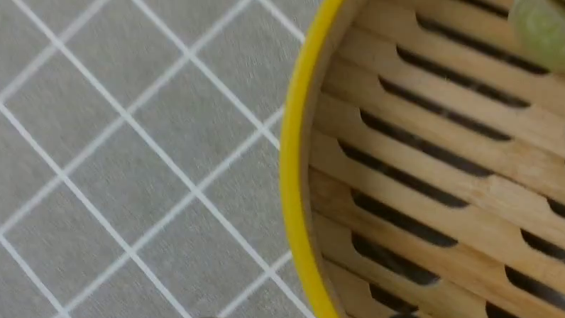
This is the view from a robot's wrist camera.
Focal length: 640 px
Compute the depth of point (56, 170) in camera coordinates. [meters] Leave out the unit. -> 0.29
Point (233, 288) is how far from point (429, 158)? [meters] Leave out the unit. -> 0.10
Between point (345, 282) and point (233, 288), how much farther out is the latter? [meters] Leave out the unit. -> 0.04
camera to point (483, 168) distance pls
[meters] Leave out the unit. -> 0.24
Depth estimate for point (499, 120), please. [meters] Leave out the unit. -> 0.23
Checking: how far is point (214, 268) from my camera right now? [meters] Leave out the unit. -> 0.27
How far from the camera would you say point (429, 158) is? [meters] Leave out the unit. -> 0.24
